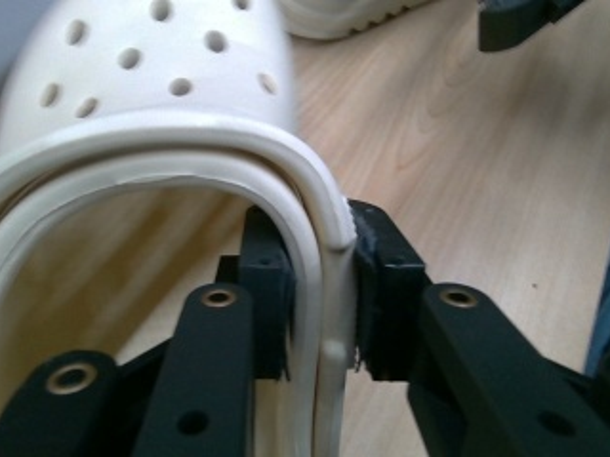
front-most of the surface at [264, 349], the surface at [166, 44]: surface at [264, 349]
distance camera to the surface at [467, 145] (centimeters): 24
more distant: the surface at [183, 120] or the surface at [203, 267]: surface at [203, 267]
distance from camera to the surface at [437, 278] (centimeters): 20
